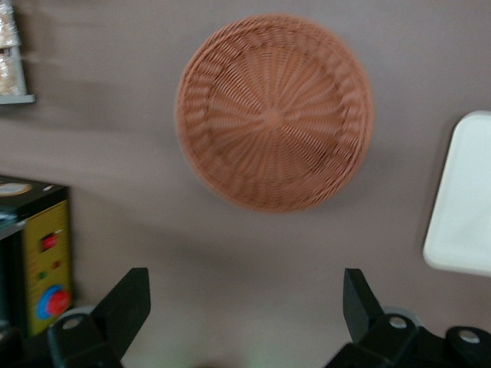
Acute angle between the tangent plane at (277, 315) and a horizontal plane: 0°
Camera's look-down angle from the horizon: 70°
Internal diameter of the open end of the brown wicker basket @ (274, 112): 27.5 cm
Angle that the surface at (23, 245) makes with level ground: 85°
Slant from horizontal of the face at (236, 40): 58°
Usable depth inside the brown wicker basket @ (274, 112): 4.7 cm
